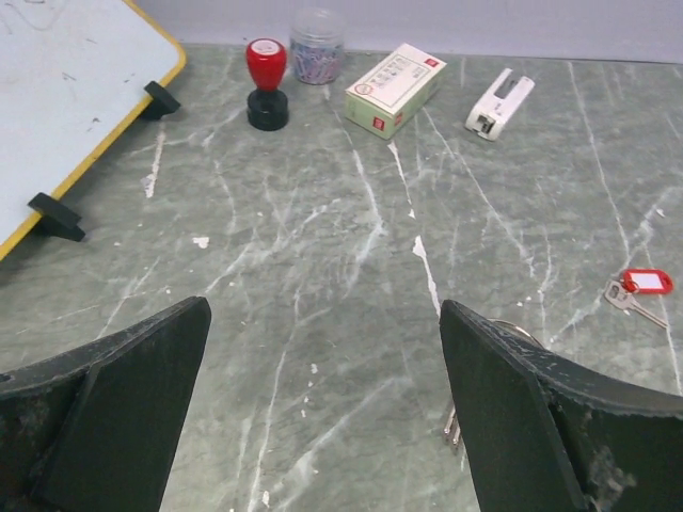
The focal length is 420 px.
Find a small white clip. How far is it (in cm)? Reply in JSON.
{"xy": [494, 109], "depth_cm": 42.3}
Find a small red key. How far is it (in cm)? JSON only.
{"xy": [638, 280], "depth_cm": 35.5}
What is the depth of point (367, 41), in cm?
52.0
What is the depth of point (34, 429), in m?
0.065
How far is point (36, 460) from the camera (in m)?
0.066
